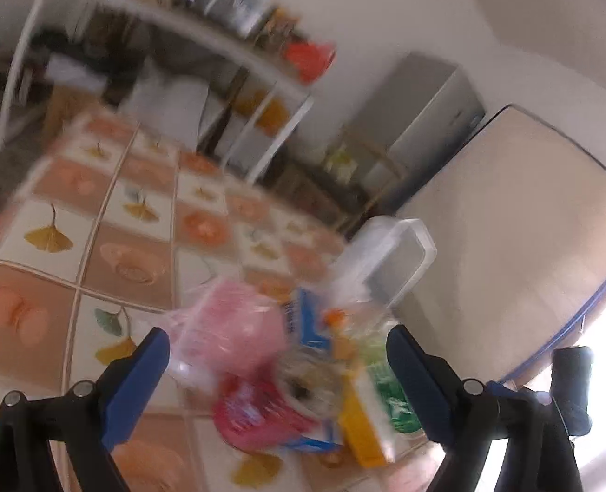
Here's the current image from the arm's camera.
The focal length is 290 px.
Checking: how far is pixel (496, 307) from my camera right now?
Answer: approximately 4.5 ft
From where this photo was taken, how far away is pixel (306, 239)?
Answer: approximately 1.9 ft
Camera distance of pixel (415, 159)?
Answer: approximately 6.8 ft
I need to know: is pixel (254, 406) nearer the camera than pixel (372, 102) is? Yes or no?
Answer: yes
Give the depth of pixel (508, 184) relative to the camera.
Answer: approximately 5.1 ft
